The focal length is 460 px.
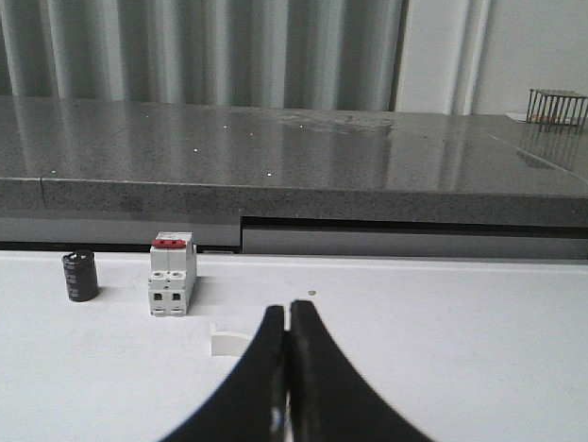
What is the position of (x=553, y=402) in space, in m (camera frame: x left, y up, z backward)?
(-0.210, -0.147, -0.384)

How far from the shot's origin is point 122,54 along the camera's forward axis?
102.7 cm

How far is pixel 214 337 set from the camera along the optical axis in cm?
41.9

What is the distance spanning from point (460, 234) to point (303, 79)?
2.050ft

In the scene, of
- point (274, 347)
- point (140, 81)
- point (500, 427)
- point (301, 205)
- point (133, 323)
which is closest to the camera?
point (274, 347)

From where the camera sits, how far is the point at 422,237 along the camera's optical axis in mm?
614

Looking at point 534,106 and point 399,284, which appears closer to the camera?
point 399,284

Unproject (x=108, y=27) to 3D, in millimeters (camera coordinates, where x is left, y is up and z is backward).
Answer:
(406, 421, -1010)

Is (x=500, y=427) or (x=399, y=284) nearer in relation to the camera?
(x=500, y=427)

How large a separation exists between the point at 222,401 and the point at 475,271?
572 mm

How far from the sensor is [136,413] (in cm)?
35.5

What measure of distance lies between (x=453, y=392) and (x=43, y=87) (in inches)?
42.96

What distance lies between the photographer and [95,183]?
0.55 metres

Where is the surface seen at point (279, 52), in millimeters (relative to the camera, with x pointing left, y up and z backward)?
(32, 379, -1042)

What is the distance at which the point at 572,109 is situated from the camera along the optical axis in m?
1.08

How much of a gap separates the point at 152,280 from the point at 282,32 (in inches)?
29.39

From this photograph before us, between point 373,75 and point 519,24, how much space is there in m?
0.34

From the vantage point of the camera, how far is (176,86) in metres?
1.07

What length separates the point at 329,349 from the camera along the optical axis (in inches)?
3.53

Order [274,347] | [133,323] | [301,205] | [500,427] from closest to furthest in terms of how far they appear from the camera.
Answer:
[274,347], [500,427], [133,323], [301,205]

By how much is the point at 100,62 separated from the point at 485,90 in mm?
895

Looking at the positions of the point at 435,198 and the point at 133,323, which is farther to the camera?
the point at 435,198

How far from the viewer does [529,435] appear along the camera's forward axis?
0.35 m
